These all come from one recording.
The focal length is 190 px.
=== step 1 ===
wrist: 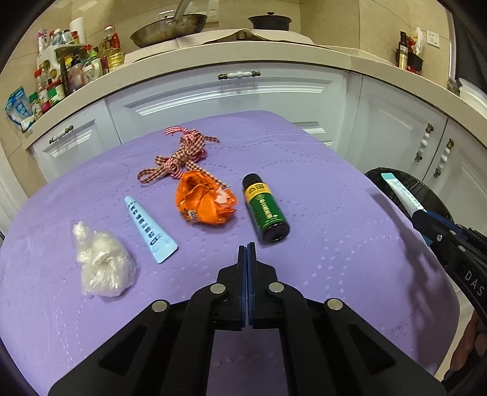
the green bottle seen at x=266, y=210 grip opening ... 1.0 inches
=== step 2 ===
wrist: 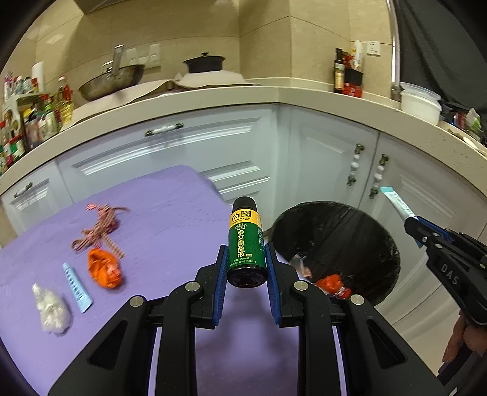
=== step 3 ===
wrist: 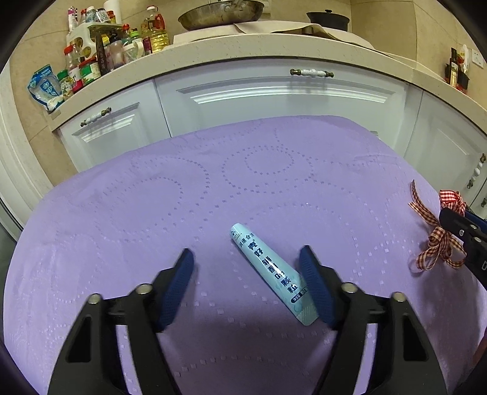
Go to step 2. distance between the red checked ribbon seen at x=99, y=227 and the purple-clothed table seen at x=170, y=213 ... 4.9 inches
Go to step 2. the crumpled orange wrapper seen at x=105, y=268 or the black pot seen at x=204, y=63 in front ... The crumpled orange wrapper
